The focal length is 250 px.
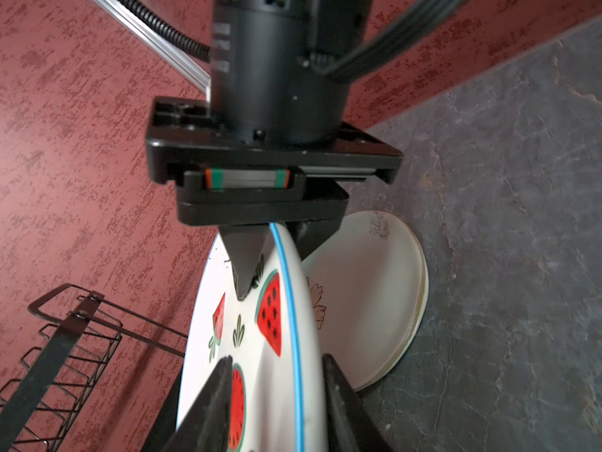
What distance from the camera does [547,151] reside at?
0.24 meters

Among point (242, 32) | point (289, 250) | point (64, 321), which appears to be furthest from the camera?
point (64, 321)

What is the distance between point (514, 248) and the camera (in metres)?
0.22

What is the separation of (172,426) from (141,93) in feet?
2.10

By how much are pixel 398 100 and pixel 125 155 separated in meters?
0.58

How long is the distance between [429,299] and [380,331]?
0.05m

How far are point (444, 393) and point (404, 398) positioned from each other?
3.2 cm

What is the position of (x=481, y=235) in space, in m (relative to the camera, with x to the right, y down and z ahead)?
(0.159, 0.008, 0.245)

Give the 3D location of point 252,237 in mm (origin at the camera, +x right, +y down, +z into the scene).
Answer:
(-20, 4, 104)

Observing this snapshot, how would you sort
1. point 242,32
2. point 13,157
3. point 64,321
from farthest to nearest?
point 13,157 > point 64,321 > point 242,32

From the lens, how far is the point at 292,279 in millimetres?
88

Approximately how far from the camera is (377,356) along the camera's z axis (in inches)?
9.29

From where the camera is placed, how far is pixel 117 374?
1.641ft

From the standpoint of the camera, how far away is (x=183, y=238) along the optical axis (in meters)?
0.59

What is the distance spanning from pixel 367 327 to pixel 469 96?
29.6 centimetres

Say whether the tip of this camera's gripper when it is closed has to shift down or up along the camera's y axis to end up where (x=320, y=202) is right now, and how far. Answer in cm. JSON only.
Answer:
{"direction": "up", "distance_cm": 5.9}

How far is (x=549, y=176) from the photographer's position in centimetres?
23.0

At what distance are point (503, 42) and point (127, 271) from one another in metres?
0.75

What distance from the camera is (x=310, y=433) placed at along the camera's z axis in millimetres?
67

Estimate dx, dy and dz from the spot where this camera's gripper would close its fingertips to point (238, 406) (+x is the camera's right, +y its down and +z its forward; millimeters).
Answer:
(-19, 30, 25)

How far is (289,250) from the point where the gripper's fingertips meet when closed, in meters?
0.04

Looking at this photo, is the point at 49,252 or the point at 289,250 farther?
the point at 49,252

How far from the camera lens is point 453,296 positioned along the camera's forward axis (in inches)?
9.29

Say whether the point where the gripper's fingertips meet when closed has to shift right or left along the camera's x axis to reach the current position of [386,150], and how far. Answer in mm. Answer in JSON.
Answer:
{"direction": "right", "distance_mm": 46}

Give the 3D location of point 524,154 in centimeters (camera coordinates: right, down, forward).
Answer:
(20.2, -6.1, 25.4)

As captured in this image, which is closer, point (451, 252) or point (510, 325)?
point (510, 325)
